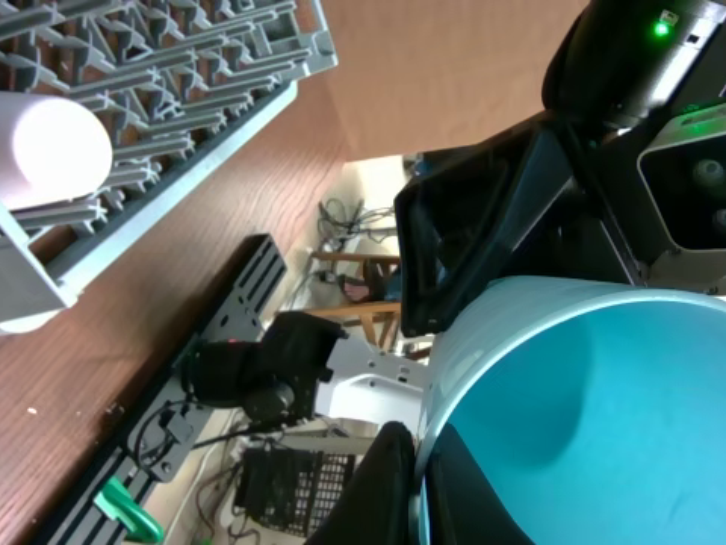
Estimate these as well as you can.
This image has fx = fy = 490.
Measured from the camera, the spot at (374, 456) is 3.1 in away.
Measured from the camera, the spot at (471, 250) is 5.8 in away.
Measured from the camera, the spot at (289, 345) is 17.4 in away.
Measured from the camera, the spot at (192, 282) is 21.2 in away.
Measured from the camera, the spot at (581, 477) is 4.9 in away.
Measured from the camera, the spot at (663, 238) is 6.9 in away.
